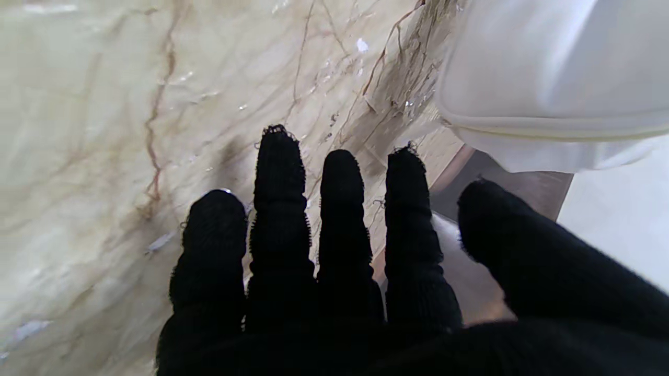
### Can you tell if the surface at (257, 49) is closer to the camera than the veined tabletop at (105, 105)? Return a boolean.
false

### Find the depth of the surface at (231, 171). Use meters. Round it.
approximately 0.14 meters

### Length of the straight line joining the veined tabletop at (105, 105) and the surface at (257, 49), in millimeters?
approximately 59 millimeters

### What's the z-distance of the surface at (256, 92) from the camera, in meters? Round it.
approximately 0.13 meters

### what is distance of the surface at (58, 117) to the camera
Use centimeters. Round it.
approximately 8 centimeters

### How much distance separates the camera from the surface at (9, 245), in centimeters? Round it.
approximately 8 centimeters

